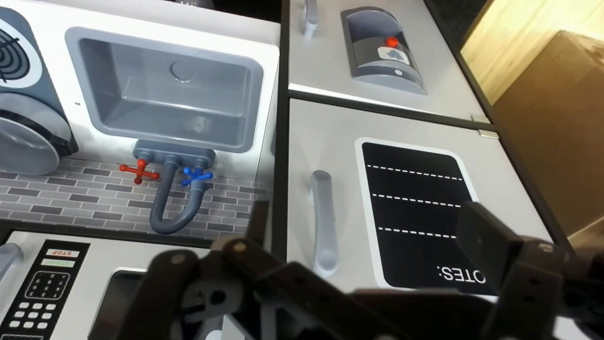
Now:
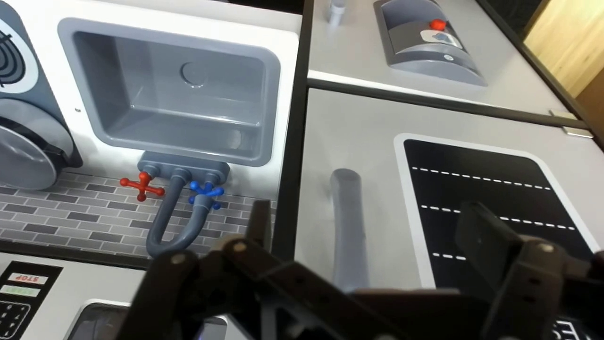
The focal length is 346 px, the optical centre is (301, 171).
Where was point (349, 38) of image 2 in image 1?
[321, 50]
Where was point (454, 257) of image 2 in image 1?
[392, 229]
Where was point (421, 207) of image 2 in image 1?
[372, 195]
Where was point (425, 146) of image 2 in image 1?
[377, 148]
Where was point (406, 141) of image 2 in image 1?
[363, 144]
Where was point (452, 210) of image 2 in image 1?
[393, 197]
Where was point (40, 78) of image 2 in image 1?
[44, 75]
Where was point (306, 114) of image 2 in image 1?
[289, 122]
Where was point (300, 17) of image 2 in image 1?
[278, 27]
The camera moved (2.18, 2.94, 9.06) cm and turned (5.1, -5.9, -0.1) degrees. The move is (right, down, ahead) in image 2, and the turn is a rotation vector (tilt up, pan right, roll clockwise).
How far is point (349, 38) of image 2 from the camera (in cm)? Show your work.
Match in image 1: (321, 50)
Lens distortion: small
With the camera's turn undone = (321, 50) rotated by (-5.1, 5.9, 0.1) degrees = (356, 83)
Parallax in y = 83 − 38 = 45 px
Pixels from centre = 83 − 171 = -88 px
Depth = (focal length × move down − pixels from centre × move ahead) ÷ parallax = (346 × 2.94 − (-88) × 9.06) ÷ 45 = (1017.24 − (-797.28)) ÷ 45 = 1814.52 ÷ 45 = 40.3 cm
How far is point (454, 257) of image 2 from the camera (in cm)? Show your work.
Match in image 1: (392, 229)
Lens distortion: small
With the camera's turn undone = (392, 229) rotated by (-5.1, 5.9, 0.1) degrees = (433, 264)
Parallax in x = 433 − 454 = -21 px
Pixels from centre = 433 − 301 = 132 px
Depth = (focal length × move right − pixels from centre × move ahead) ÷ parallax = (346 × 2.18 − 132 × 9.06) ÷ (-21) = (754.28 − 1195.92) ÷ (-21) = -441.64 ÷ (-21) = 21.0 cm
